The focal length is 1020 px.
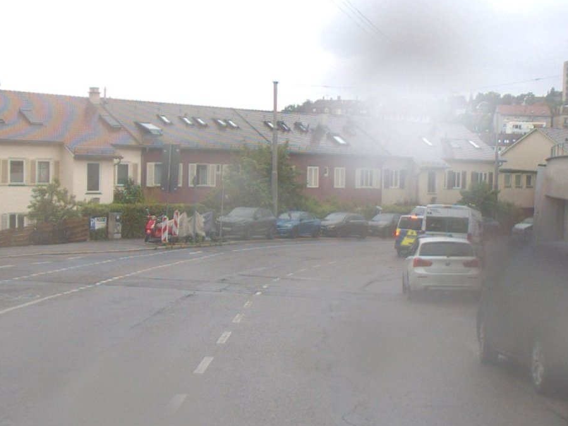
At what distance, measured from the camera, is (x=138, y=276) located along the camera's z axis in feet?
88.4

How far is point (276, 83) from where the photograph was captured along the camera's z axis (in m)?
60.2

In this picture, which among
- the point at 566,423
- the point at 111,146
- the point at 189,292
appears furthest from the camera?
the point at 111,146

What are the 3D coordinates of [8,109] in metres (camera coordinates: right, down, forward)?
(-16.23, -5.84, 60.70)

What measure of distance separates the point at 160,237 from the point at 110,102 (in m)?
24.4

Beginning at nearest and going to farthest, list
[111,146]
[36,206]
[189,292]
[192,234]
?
[189,292], [192,234], [36,206], [111,146]

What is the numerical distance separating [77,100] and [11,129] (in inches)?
317

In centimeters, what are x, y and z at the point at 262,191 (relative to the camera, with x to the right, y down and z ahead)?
(-126, -119, 6012)

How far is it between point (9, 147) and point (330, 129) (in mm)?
29082

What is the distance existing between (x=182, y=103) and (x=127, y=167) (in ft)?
32.6

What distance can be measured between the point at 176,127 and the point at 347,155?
14832 millimetres

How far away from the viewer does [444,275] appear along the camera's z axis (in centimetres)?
2319

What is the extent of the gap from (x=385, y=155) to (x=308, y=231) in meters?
23.5

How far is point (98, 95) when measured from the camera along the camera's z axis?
2621 inches

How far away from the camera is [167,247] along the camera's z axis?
43.5 metres

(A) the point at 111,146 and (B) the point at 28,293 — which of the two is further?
(A) the point at 111,146

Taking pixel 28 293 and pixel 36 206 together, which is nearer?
pixel 28 293

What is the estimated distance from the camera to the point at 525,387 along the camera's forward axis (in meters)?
10.2

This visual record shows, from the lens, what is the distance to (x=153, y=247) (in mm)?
42537

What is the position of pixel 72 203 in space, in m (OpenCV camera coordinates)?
(-10.58, -0.46, 51.31)

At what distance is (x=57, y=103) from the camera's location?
64121 millimetres

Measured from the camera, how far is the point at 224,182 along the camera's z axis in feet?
199
